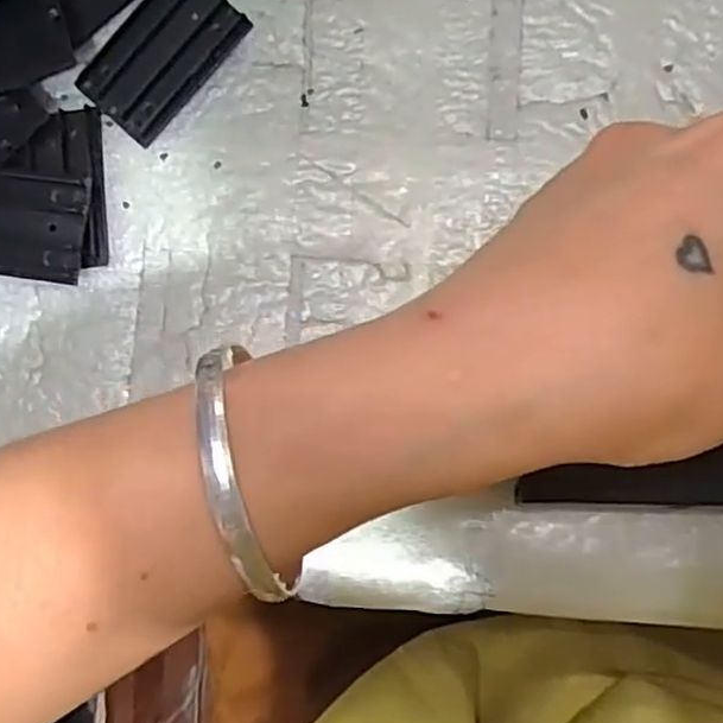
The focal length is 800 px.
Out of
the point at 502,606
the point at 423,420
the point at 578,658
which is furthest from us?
the point at 578,658

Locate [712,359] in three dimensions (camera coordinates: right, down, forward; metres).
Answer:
(0.065, 0.000, 0.157)

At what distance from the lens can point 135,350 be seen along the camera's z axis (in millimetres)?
261

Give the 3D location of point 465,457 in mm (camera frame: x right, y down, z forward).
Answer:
(19, 17, 147)

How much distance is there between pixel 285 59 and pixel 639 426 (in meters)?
0.176

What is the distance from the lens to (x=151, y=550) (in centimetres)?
14.8

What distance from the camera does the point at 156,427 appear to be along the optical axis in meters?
0.154

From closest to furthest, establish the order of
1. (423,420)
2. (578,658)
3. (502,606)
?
(423,420)
(502,606)
(578,658)

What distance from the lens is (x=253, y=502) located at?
0.148 meters

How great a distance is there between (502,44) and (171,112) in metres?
0.110

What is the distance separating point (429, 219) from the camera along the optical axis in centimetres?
25.8

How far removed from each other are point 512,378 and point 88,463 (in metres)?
0.082

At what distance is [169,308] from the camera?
264 millimetres

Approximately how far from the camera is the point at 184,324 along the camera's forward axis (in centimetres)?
26.2

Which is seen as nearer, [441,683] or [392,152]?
[392,152]

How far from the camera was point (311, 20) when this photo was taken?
26.6 cm

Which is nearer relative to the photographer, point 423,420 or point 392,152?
point 423,420

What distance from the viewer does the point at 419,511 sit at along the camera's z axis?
0.249 m

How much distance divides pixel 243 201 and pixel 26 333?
0.286 ft

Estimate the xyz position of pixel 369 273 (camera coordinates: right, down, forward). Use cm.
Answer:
(0.2, -2.8, 25.9)

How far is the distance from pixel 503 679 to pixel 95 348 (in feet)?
0.735

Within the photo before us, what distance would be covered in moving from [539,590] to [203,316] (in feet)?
0.449
